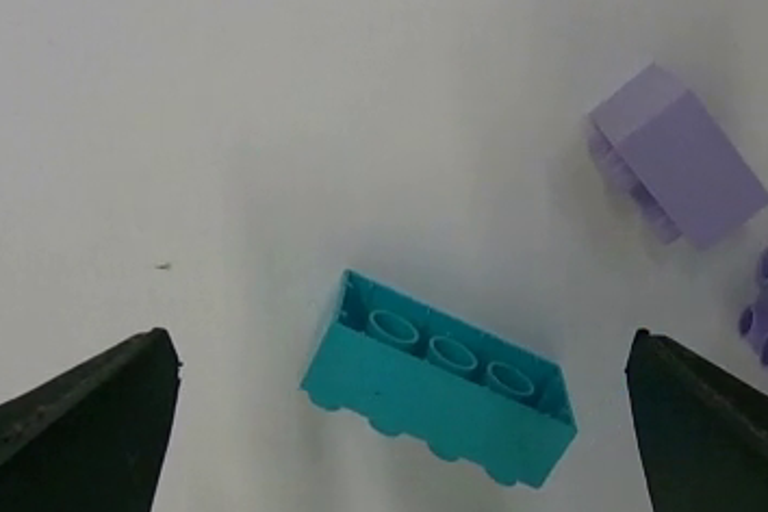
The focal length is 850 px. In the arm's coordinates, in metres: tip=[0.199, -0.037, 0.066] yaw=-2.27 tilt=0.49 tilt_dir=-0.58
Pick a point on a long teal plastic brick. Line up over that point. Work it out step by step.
Long teal plastic brick: pixel (426, 376)
Where the gripper would land: (425, 223)
Offset right in the picture ≈ 0.002 m
Offset up in the picture ≈ -0.026 m
Picture right, in the arm's axes = (cos(yaw), sin(yaw)) = (cos(-2.27), sin(-2.27)) = (-0.644, -0.765)
Picture up, in the arm's axes = (-sin(yaw), cos(yaw)) = (0.765, -0.644)
Move = offset right * picture right + offset up * picture up = 0.002 * (-0.644, -0.765) + (-0.026) * (0.765, -0.644) = (-0.021, 0.015) m
Target = tip + move = (0.199, -0.037) + (-0.021, 0.015) = (0.178, -0.022) m
Length of the move = sqrt((-0.021)^2 + 0.015^2) = 0.026 m
Lined up already (within 0.02 m)? 0.026 >= 0.02, so no
